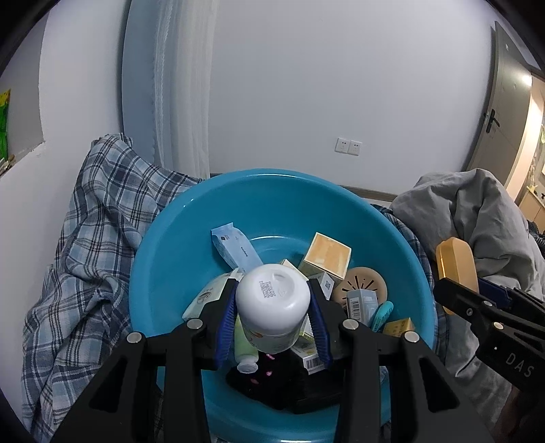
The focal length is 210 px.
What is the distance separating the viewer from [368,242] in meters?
0.30

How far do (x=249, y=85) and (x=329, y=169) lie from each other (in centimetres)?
72.3

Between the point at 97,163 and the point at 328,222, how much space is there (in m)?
0.39

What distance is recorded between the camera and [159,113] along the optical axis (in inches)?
18.96

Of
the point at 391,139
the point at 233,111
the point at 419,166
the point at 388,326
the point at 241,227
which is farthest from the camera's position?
the point at 419,166

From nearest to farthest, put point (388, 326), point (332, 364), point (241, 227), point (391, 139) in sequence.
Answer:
point (332, 364)
point (388, 326)
point (241, 227)
point (391, 139)

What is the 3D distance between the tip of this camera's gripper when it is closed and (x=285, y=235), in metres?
0.21

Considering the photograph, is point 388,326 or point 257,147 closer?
point 388,326

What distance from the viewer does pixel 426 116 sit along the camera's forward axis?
0.96 meters

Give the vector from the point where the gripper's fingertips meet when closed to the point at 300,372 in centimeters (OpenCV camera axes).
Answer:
(2.7, 9.9, 3.2)

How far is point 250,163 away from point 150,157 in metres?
0.77

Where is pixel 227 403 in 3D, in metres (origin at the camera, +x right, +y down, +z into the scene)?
(-0.039, 0.149, 0.131)

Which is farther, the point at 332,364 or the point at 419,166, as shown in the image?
the point at 419,166

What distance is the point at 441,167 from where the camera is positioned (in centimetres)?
122.0

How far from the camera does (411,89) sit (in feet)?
2.80

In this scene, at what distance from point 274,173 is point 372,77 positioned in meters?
1.10

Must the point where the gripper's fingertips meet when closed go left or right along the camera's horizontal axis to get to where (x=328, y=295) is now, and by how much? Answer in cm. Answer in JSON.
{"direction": "right", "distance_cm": 6.6}

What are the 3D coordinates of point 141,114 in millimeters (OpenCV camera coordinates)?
(-386, -341, 459)

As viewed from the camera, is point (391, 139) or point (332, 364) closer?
point (332, 364)

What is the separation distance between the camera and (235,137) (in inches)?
44.11

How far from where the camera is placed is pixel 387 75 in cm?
82.1

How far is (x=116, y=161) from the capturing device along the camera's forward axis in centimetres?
26.3

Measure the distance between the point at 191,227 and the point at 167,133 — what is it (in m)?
0.49

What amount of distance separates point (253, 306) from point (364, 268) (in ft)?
0.77

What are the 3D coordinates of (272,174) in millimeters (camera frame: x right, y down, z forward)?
(0, -83, 302)

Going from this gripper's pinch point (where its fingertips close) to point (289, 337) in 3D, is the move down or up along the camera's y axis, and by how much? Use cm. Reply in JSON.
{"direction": "down", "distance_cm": 2.5}

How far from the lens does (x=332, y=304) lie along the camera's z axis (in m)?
0.09
